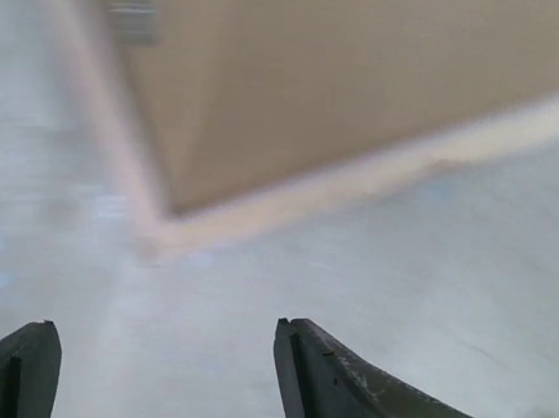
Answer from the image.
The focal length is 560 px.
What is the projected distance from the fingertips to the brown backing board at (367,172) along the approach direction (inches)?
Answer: 3.9 inches or so.
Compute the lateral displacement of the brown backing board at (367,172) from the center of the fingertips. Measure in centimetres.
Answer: About 7.9 centimetres right, I think.
